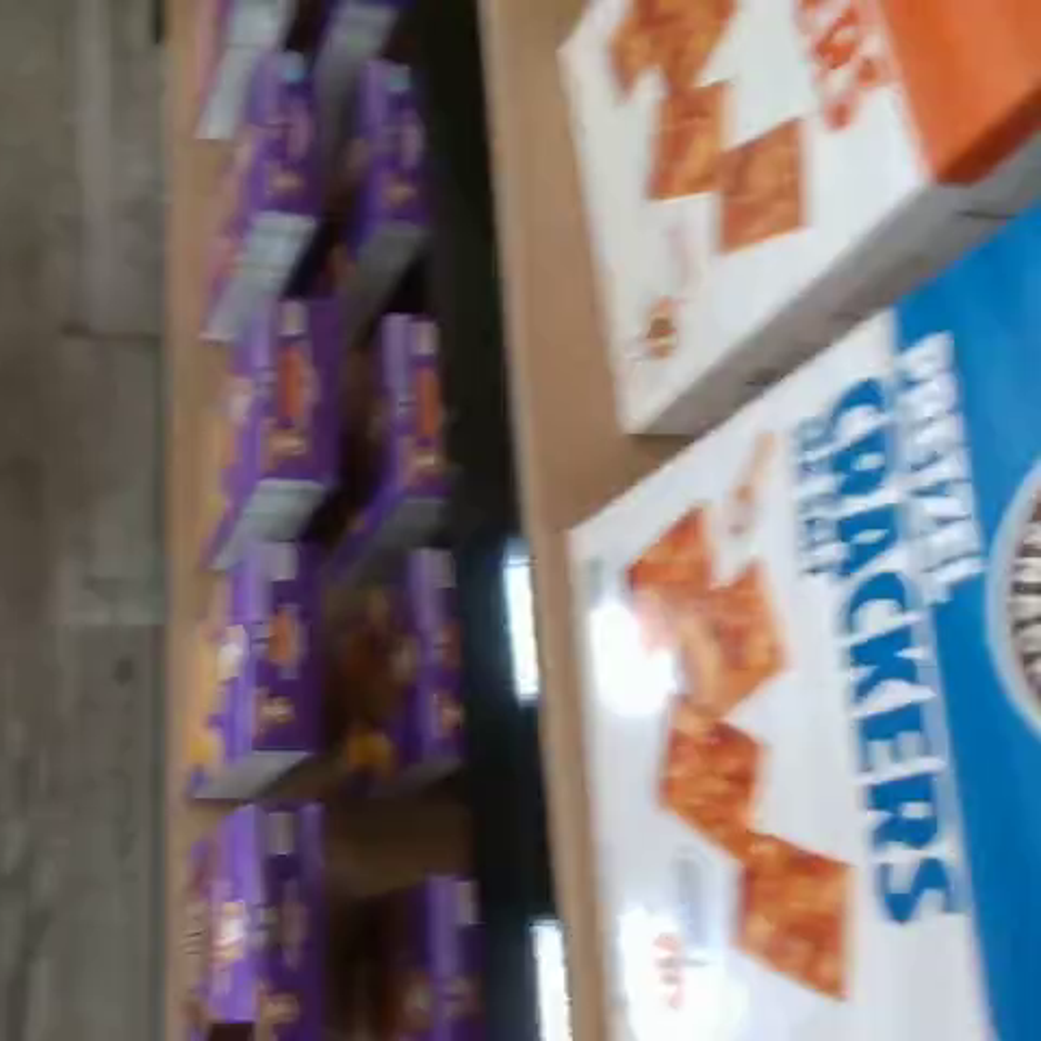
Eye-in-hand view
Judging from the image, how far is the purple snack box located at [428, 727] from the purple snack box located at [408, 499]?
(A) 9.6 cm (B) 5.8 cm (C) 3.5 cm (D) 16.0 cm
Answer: D
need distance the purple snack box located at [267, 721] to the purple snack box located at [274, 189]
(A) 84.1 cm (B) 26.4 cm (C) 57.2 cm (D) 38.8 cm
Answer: D
